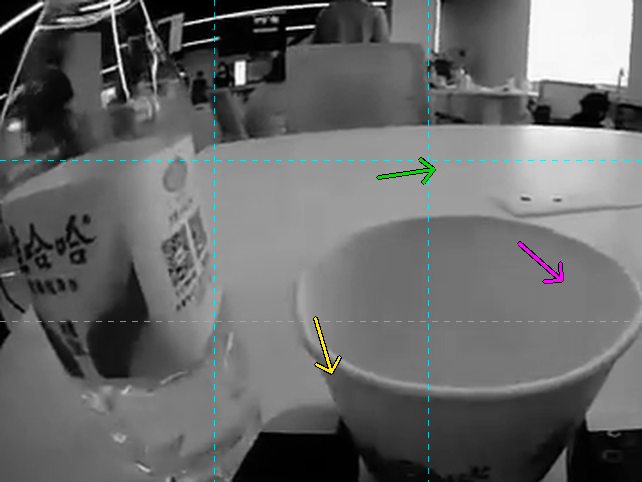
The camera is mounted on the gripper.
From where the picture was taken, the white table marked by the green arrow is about 458 millimetres away.
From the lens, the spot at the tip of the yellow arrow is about 72 millimetres away.
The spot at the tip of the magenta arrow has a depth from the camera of 91 millimetres.
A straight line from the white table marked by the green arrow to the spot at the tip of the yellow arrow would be 426 millimetres long.
